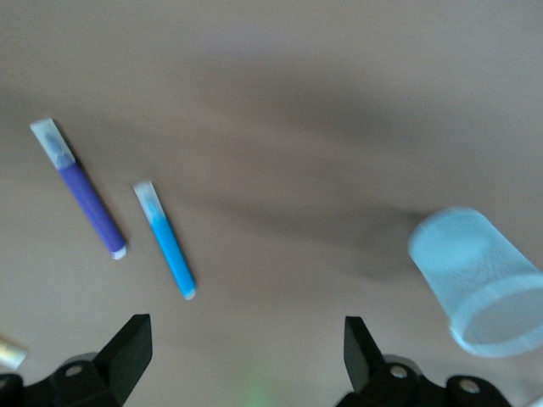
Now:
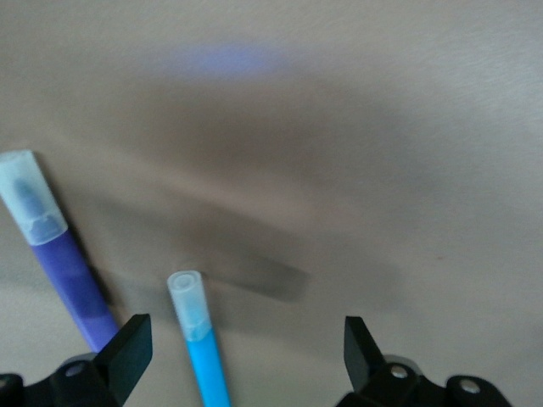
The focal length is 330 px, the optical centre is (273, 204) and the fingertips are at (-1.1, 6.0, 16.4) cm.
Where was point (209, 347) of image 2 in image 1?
[168, 233]
